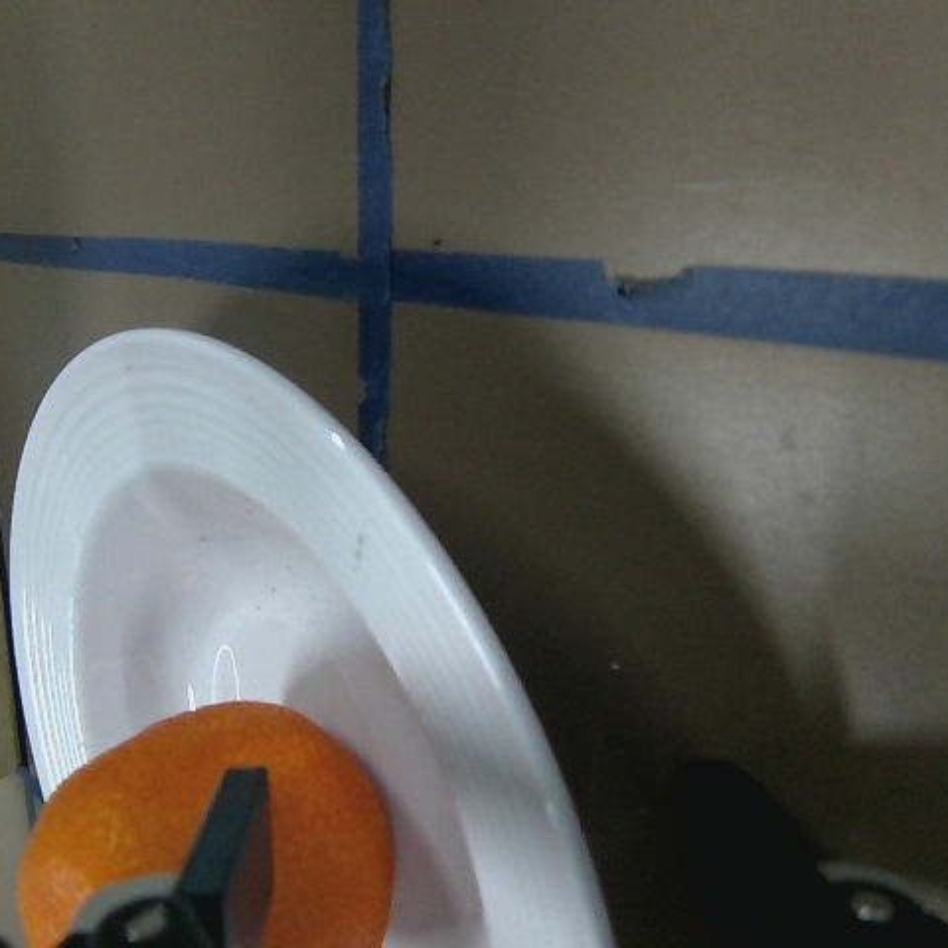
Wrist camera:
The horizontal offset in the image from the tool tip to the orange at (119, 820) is 6.6 cm to the left.
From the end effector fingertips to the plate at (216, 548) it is 9.2 cm.
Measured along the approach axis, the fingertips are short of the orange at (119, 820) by 1.0 cm.
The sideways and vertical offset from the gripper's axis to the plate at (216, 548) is 5.8 cm to the left and 3.3 cm up.
